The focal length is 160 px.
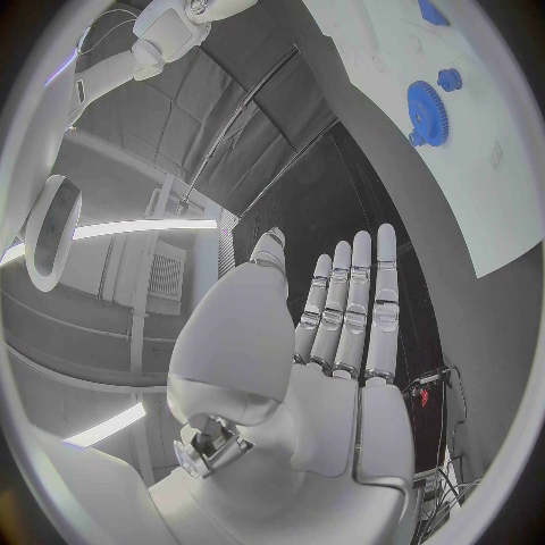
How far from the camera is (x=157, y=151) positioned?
82.0 cm

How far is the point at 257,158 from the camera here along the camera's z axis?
1.07 meters

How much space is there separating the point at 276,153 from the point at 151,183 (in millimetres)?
2134

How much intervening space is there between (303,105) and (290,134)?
0.20 m

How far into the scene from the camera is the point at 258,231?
3.766 feet

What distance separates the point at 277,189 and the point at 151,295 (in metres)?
1.68

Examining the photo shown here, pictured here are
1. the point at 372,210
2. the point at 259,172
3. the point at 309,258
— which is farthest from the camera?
the point at 259,172

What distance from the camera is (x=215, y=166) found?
1069 millimetres

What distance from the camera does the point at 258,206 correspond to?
1198 mm

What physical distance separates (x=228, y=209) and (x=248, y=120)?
2.234 feet

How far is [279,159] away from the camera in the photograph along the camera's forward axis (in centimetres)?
109.7

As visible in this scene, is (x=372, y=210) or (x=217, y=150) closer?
(x=372, y=210)

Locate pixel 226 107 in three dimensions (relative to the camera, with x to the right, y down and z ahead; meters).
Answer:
(-0.329, -0.903, 0.775)

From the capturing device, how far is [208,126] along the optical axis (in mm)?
843

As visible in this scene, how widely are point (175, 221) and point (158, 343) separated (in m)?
1.16

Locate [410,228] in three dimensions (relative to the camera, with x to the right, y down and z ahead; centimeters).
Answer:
(34.6, -9.5, 30.0)

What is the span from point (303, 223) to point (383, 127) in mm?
677

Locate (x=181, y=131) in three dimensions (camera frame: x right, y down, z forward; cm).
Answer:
(-66.8, -81.7, 79.2)

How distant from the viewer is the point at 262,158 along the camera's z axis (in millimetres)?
1080

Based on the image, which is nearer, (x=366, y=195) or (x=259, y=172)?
(x=366, y=195)

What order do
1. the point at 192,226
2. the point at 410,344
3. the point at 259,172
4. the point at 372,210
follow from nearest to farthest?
the point at 410,344, the point at 372,210, the point at 259,172, the point at 192,226

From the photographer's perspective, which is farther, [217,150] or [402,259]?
[217,150]

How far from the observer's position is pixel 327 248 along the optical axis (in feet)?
2.54
